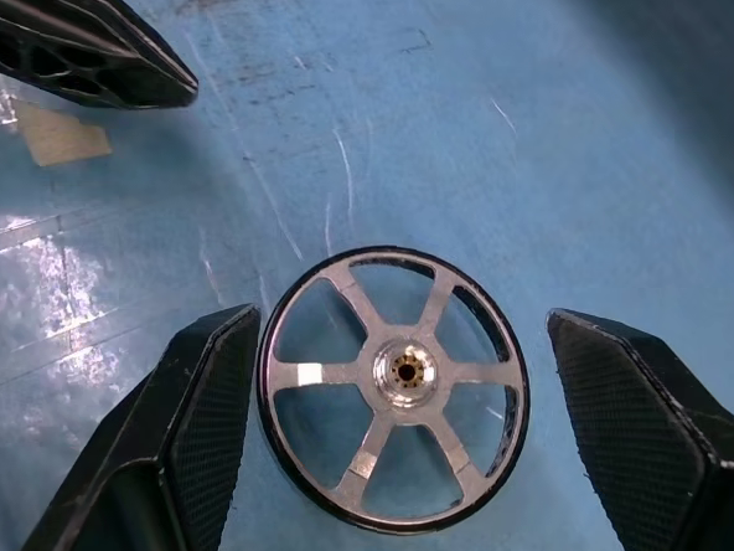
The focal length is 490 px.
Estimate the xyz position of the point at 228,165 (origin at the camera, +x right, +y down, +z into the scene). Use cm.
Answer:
(-5.1, -4.0, 17.8)

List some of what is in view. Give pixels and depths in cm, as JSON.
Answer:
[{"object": "spoked rotor", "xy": [394, 386], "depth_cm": 13.8}]

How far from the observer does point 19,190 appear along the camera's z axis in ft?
0.500

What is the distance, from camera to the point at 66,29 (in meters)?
0.121

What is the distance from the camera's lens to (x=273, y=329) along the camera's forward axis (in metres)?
0.148

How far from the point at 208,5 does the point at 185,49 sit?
0.089ft

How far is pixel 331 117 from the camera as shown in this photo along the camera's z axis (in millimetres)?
201

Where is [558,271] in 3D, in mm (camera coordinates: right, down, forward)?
(79, -2, 205)

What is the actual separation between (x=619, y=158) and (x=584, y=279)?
3.04 inches

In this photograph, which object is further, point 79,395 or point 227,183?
point 227,183

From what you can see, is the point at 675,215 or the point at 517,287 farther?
the point at 675,215

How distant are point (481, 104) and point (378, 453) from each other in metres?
0.167

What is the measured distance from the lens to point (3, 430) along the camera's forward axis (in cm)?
12.9

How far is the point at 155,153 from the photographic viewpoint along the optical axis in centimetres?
17.1

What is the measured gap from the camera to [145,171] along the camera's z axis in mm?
168

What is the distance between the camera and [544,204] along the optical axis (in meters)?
0.217

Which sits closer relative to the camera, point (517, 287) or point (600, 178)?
point (517, 287)
